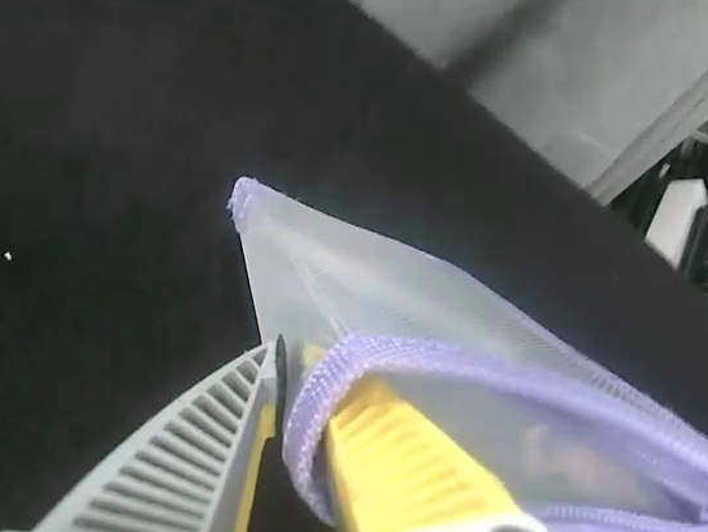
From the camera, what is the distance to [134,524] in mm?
83

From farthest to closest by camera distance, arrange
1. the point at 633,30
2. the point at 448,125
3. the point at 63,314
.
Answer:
the point at 633,30 → the point at 448,125 → the point at 63,314

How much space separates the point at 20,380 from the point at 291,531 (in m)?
0.147

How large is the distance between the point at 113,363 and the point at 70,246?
2.44 inches

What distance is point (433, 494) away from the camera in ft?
0.295

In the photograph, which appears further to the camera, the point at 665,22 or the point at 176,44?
the point at 665,22

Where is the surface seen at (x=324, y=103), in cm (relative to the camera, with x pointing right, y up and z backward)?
(-1.8, 10.0, -36.2)

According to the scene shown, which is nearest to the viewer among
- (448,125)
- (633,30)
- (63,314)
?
(63,314)

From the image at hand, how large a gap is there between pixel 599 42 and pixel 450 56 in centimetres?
14.3

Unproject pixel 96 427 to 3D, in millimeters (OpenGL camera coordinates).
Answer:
(-121, -76, -276)

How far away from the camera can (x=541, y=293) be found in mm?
380

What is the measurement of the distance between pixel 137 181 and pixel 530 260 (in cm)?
24.4

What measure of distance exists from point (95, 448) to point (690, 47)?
551 millimetres

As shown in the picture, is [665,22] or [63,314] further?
[665,22]

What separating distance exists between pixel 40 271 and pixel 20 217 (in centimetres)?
2.9

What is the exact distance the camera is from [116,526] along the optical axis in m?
0.083

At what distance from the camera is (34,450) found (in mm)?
265

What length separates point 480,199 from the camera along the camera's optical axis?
0.383 metres

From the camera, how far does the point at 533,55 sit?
619 millimetres

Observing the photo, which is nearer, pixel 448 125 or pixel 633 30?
pixel 448 125

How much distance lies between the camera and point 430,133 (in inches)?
15.08

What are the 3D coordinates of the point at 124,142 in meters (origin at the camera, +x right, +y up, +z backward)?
(-0.122, 0.066, -0.314)

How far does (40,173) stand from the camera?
296 millimetres
